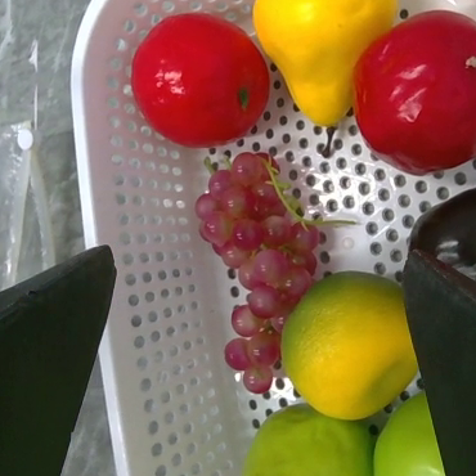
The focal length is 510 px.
> Which side of the toy fruit near 435,81 would I tap, right or left as seen in the image, to move it closer to the yellow fruit near 329,4?
[a] right
[b] left
a
> If a banner gradually covered the image from the bottom up, which of the yellow fruit near 329,4 or the toy fruit near 435,81 would be hidden first?
[a] the toy fruit
[b] the yellow fruit
a
> If a spotlight sweeping sideways lit the yellow fruit near 329,4 first and then the toy fruit near 435,81, which way was it moving, right or left?
[a] left
[b] right
b
